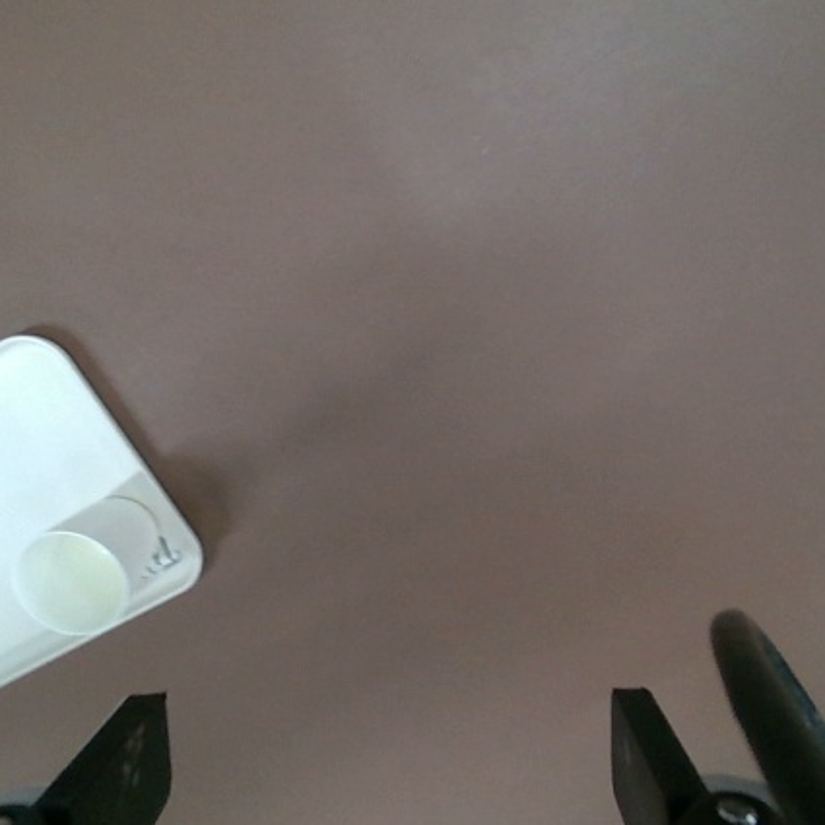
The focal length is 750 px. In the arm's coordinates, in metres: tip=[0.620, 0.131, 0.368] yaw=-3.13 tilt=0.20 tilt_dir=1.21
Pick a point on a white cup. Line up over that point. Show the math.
White cup: at (74, 575)
Spot straight below the gripper: (456, 354)
Offset right in the image: about -0.252 m
Offset up in the image: about -0.133 m
Image right, in the arm's axes = (cos(yaw), sin(yaw)) = (cos(-3.13), sin(-3.13)) = (-1.000, -0.012)
Image up, in the arm's axes = (-sin(yaw), cos(yaw)) = (0.012, -1.000)
Move = offset right * image right + offset up * image up = -0.252 * (-1.000, -0.012) + (-0.133) * (0.012, -1.000) = (0.250, 0.136) m
Target = tip + move = (0.620, 0.131) + (0.250, 0.136) = (0.870, 0.267) m
Length of the move = sqrt(0.250^2 + 0.136^2) = 0.285 m
Lined up to begin with (within 0.02 m)? 0.285 >= 0.02, so no
